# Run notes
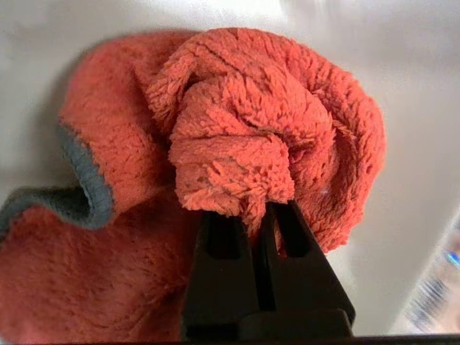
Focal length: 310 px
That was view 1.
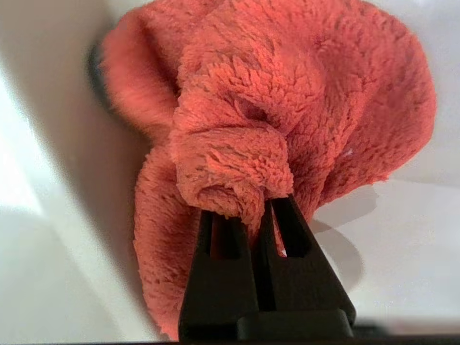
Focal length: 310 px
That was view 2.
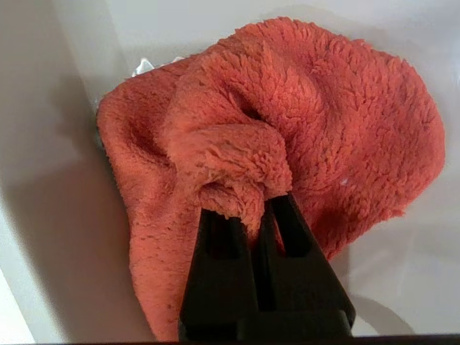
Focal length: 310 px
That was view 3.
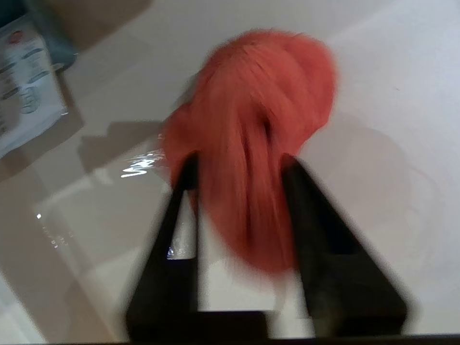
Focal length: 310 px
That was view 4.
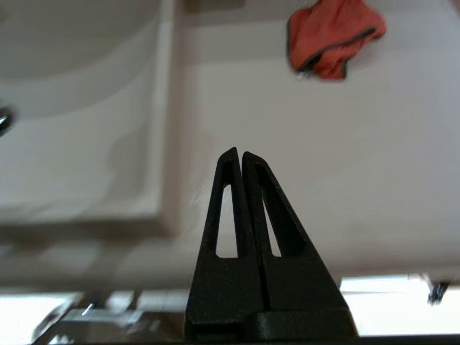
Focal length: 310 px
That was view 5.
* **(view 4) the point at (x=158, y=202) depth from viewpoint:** 26.2 cm
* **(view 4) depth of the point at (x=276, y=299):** 26.9 cm
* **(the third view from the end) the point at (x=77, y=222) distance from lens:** 12.7 cm
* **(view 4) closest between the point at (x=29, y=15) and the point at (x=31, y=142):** the point at (x=29, y=15)
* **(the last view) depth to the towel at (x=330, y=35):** 35.9 cm
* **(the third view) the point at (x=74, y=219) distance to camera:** 12.6 cm
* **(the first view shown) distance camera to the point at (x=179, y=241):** 11.2 cm
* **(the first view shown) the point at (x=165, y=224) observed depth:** 11.2 cm
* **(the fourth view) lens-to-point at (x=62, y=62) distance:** 23.3 cm
